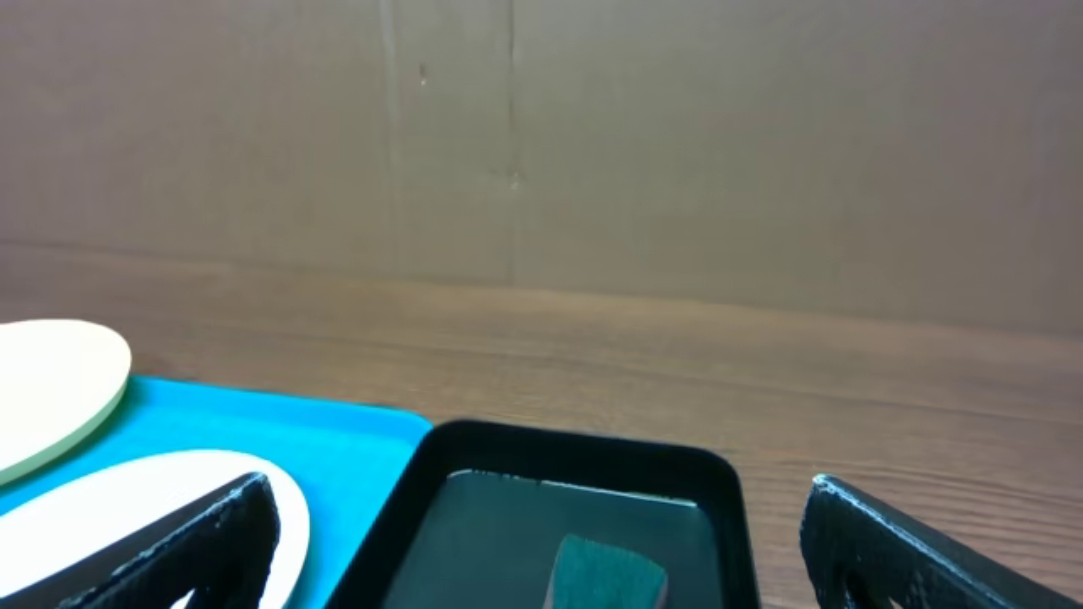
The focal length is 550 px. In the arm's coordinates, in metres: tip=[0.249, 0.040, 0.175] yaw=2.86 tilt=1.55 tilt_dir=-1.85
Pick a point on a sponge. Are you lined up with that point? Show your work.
Sponge: at (611, 574)
Going straight down, the gripper lands: below the picture
Error right in the picture ~ 0.035 m
Error up in the picture ~ 0.111 m
Picture right, in the arm's axes = (cos(yaw), sin(yaw)) = (cos(2.86), sin(2.86)) = (-0.961, 0.278)
Picture up, in the arm's axes = (-sin(yaw), cos(yaw)) = (-0.278, -0.961)
Move = error right * picture right + error up * picture up = 0.035 * (-0.961, 0.278) + 0.111 * (-0.278, -0.961) = (-0.064, -0.097) m
New position = tip + move = (0.249, 0.040) + (-0.064, -0.097) = (0.185, -0.057) m
Distance to move = sqrt((-0.064)**2 + (-0.097)**2) = 0.116 m
Lined up (within 0.02 m)? 0.116 >= 0.02, so no
